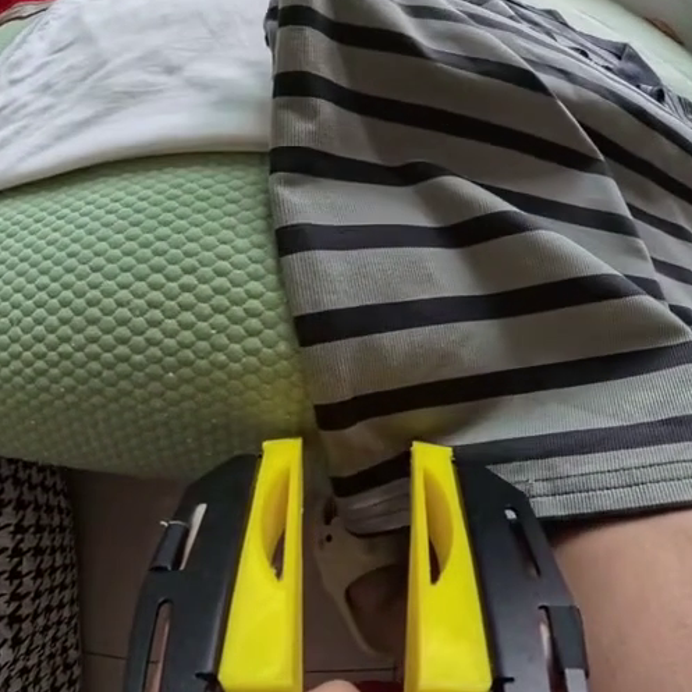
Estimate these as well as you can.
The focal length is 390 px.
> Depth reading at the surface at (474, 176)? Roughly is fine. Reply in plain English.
About 0.21 metres from the camera.
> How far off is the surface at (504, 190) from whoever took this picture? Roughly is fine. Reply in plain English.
The surface at (504, 190) sits about 0.21 metres away.
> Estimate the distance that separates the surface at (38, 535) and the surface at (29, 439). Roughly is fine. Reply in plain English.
It comes to 0.34 metres.
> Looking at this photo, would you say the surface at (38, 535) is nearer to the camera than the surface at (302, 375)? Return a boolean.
False
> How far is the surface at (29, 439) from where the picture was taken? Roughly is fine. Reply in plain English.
That's 0.17 metres.
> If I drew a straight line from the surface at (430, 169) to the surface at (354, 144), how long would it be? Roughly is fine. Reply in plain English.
Around 0.04 metres.
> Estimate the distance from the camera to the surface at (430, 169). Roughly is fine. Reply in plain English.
0.20 metres from the camera.
